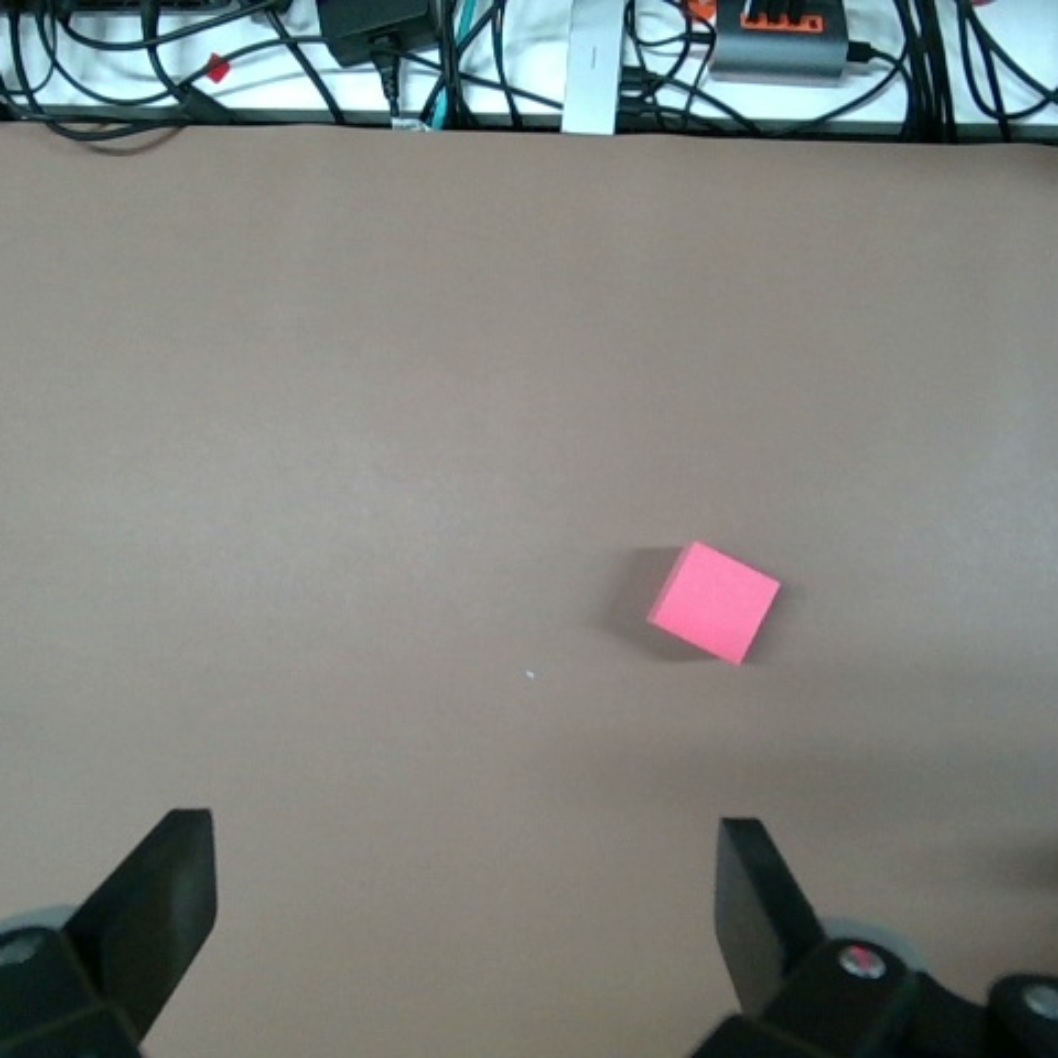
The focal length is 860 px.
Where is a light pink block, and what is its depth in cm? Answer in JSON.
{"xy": [717, 600], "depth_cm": 54.3}
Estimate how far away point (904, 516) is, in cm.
59.6
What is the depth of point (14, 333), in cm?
63.1
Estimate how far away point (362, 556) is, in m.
0.613
